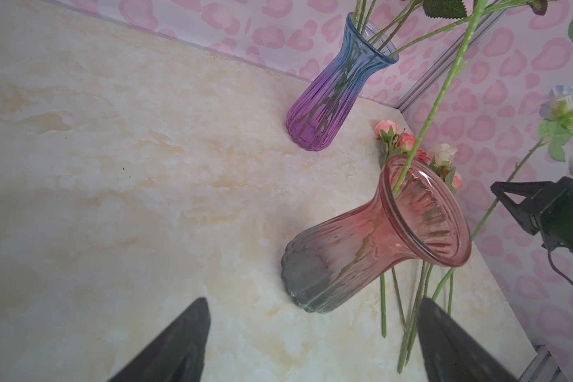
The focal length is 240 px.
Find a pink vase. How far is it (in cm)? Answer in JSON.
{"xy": [343, 252], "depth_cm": 25.7}
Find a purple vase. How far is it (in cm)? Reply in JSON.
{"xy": [317, 114], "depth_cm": 44.2}
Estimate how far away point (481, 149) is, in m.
0.699
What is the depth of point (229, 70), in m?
0.500
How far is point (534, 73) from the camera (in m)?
0.610
